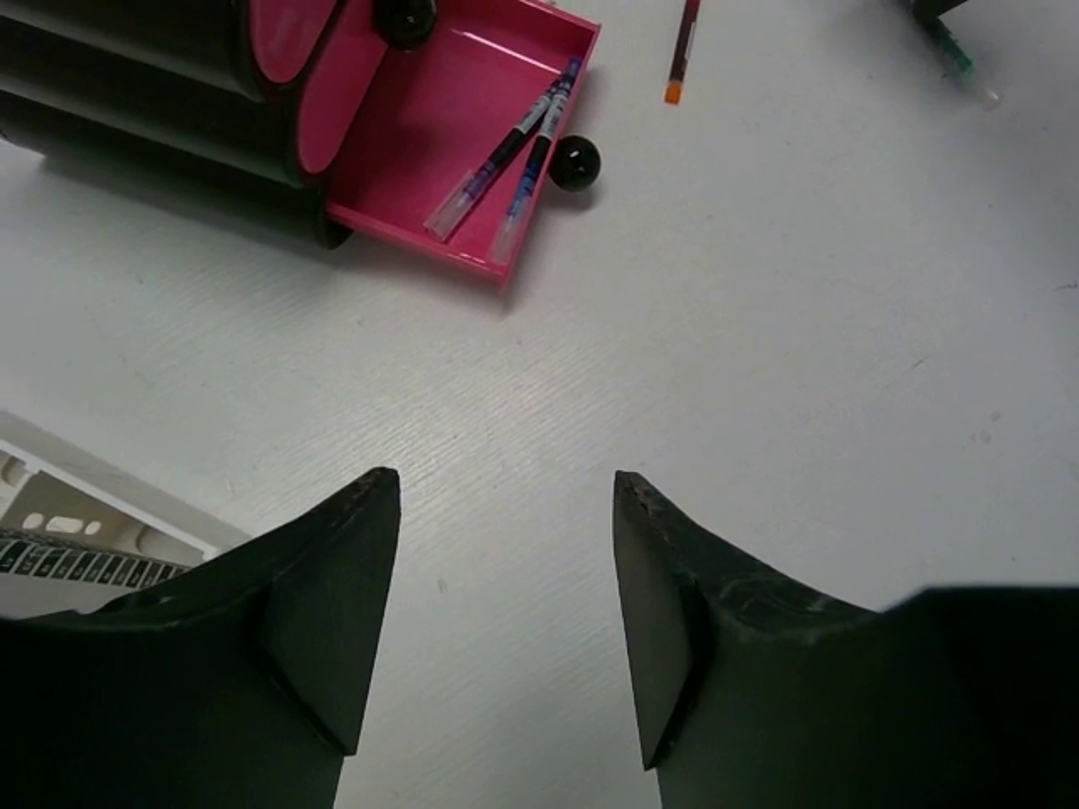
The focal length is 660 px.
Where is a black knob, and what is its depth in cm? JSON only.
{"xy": [575, 167], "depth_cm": 36.9}
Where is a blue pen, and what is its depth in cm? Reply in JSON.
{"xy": [515, 218], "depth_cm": 37.2}
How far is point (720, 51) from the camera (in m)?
0.434
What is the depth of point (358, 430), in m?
0.357
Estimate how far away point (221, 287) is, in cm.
37.3
